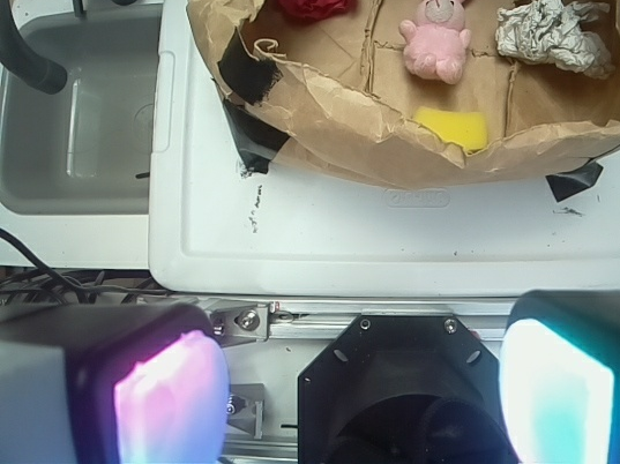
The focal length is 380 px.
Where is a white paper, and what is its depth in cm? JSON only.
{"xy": [553, 31], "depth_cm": 25.4}
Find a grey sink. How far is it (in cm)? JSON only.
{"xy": [76, 118], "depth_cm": 32.5}
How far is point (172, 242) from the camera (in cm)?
28.7
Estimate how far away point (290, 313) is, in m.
0.282
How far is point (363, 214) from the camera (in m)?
0.285
